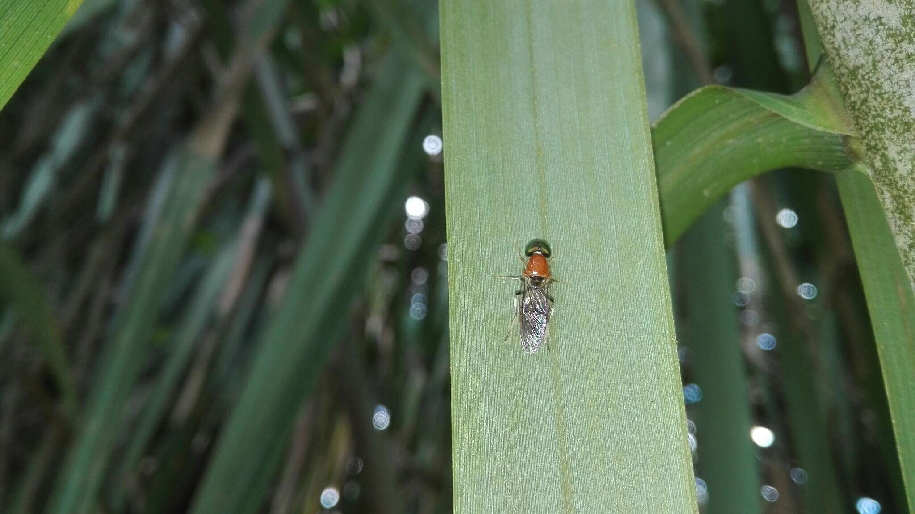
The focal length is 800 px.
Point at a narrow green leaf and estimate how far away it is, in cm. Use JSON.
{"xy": [144, 297], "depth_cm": 15.4}
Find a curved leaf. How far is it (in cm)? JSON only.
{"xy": [737, 140], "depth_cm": 7.1}
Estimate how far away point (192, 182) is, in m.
0.167
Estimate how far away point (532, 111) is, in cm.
6.6
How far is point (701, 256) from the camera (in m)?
0.128
